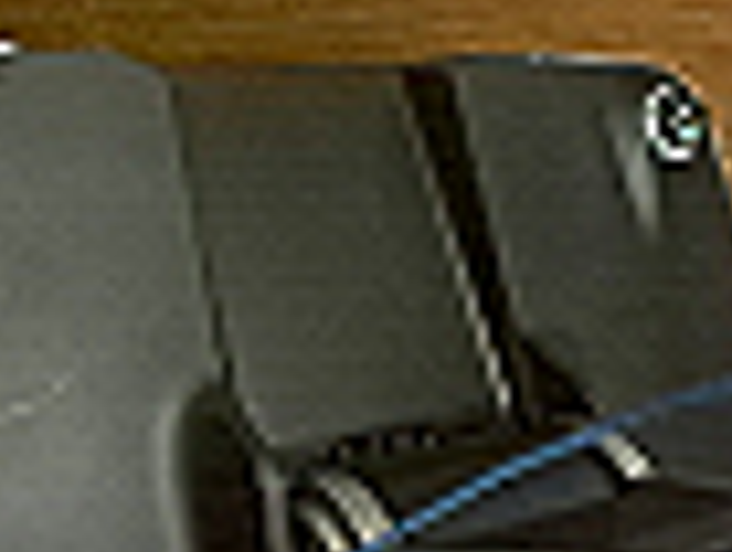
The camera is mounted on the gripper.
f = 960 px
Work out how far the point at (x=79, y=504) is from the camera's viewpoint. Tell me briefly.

Somewhere near 45.1cm.

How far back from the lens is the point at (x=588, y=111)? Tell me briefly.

66.8cm, roughly.

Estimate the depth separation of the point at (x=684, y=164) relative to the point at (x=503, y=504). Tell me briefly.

26.4cm farther.

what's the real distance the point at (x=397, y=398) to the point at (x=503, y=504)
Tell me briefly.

Roughly 14.4cm in a straight line.

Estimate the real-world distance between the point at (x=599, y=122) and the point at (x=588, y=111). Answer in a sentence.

That's roughly 1.1cm.

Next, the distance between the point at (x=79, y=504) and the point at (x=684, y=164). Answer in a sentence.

They're about 48.0cm apart.

